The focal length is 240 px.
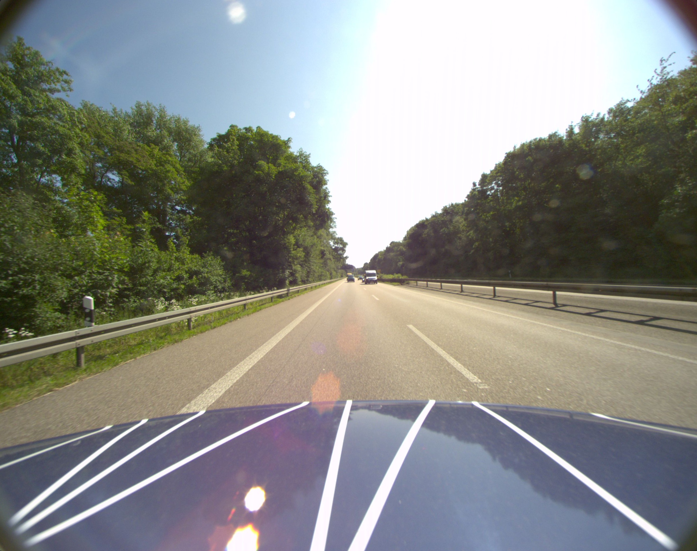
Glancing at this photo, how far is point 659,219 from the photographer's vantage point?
20375mm

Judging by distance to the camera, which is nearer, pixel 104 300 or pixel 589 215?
pixel 104 300

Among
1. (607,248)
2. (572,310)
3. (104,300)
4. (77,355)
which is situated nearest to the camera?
(77,355)

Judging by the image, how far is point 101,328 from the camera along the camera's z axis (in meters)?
5.57

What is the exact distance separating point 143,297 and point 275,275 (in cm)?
1266

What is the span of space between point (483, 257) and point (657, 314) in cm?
4046

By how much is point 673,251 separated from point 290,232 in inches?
1452

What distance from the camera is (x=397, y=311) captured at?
10769 millimetres

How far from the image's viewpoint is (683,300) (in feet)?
18.4

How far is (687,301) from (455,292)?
41.8 feet

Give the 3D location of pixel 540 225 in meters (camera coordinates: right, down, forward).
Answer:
(25.89, -7.10, 33.28)

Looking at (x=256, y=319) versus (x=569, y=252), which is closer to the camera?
(x=256, y=319)

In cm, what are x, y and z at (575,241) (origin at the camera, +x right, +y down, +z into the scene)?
(2402, -395, 2607)

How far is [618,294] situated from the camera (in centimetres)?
691

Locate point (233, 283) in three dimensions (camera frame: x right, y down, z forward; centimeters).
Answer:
(-667, 31, 1399)

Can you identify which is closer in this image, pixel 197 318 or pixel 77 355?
pixel 77 355

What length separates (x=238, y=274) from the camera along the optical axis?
563 inches

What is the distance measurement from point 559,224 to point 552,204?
7.42 metres

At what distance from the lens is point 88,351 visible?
4.48 metres

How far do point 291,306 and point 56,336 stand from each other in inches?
372

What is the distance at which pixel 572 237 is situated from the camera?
85.4 ft

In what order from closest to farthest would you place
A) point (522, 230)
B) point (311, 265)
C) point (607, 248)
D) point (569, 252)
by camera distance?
1. point (607, 248)
2. point (569, 252)
3. point (311, 265)
4. point (522, 230)

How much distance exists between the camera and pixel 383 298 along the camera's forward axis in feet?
54.7
